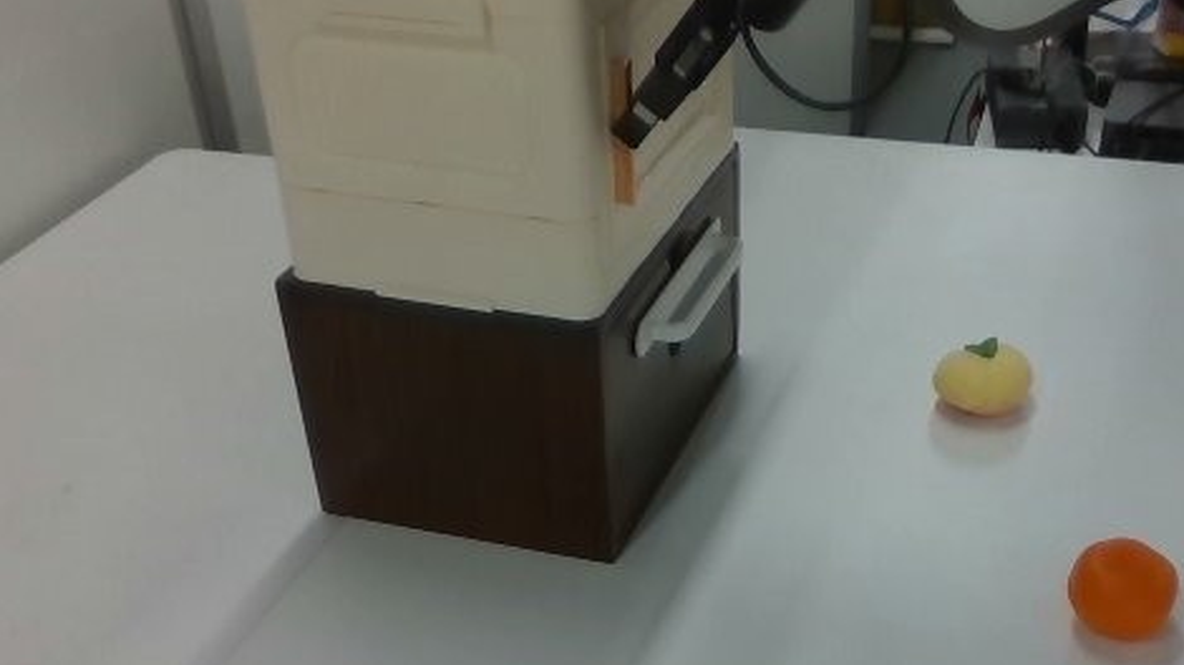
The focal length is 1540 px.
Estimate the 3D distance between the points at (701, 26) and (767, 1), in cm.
4.4
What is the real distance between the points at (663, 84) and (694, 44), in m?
0.03
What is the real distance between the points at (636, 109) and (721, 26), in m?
0.09
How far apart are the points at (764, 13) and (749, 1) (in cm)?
1.3
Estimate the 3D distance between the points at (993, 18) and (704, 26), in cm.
20.5
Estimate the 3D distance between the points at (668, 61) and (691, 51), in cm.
1.7
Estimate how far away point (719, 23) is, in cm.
94.2
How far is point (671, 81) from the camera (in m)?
0.95
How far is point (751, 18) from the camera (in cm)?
93.8
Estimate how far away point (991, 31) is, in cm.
82.3
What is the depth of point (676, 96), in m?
0.96
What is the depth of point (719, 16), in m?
0.94
